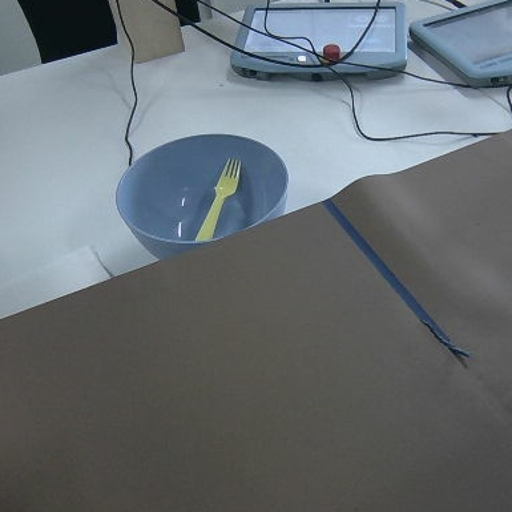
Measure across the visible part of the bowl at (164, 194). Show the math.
True size ≈ 19.1 cm
Edges: (122, 216), (279, 159)
Size in the image = √((279 − 122)² + (216 − 159)²) = 167 px
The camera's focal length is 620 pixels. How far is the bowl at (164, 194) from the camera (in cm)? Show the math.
Depth = focal length × true size ÷ size in the image = 620 × 19.1 ÷ 167 = 70.9 cm
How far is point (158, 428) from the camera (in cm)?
48.8
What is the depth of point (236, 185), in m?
0.759
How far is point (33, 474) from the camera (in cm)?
46.4
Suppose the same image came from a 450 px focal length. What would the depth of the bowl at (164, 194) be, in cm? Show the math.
Depth = focal length × true size ÷ size in the image = 450 × 19.1 ÷ 167 = 51.5 cm
